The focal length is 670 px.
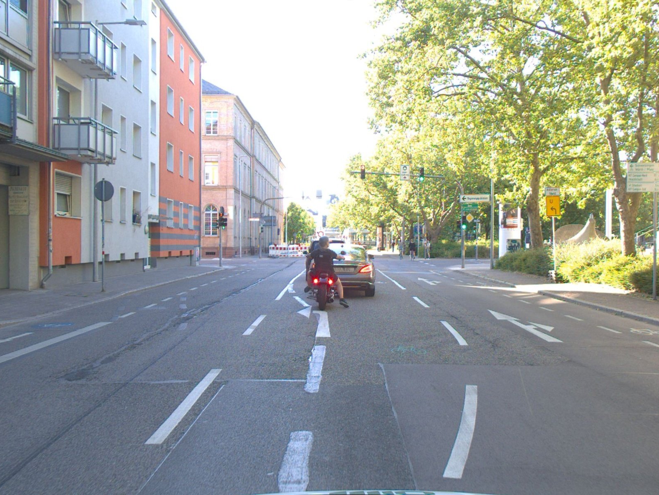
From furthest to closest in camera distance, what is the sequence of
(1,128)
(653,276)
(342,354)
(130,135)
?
(130,135) > (653,276) > (1,128) > (342,354)

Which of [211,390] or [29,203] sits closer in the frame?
[211,390]

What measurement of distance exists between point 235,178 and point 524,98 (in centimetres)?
3559

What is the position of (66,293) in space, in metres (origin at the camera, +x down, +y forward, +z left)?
(1.25, 19.20, 7.50)

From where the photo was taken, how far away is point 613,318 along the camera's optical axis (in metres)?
14.5

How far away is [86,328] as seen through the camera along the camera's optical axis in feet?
41.6

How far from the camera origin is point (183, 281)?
87.2 ft

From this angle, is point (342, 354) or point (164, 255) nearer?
point (342, 354)

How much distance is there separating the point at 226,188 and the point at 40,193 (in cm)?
3929

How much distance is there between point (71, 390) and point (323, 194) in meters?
55.5

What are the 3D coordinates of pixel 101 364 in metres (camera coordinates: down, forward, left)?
(1.44, 8.68, 2.94)

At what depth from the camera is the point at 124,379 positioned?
771 cm

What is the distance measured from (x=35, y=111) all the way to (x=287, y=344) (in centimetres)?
1321

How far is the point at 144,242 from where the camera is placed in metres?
29.8

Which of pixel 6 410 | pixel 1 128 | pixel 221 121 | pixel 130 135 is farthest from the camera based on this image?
pixel 221 121

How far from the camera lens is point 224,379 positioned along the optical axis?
7.52 meters

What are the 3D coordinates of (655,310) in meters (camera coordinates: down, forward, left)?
(1.39, 15.29, -7.60)

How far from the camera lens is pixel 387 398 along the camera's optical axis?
6.67m

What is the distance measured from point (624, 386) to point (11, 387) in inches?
267

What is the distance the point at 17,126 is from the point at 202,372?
9884 mm

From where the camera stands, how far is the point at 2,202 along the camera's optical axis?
63.3 feet

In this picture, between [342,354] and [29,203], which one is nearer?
[342,354]

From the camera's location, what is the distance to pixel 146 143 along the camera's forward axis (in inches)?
1180
